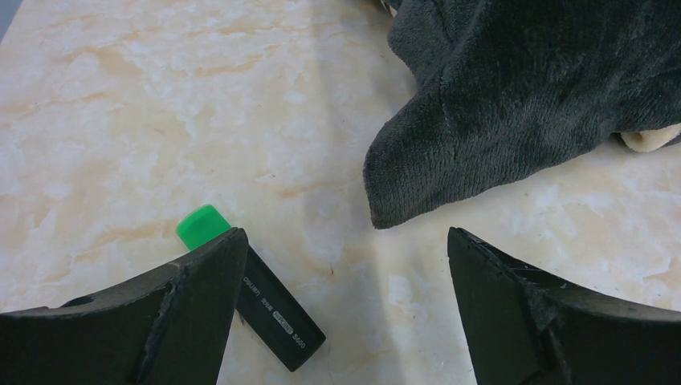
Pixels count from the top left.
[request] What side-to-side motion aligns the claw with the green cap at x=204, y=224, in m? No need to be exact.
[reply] left by 0.08 metres
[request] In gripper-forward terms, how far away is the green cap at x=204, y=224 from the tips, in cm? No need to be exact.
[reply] 3 centimetres
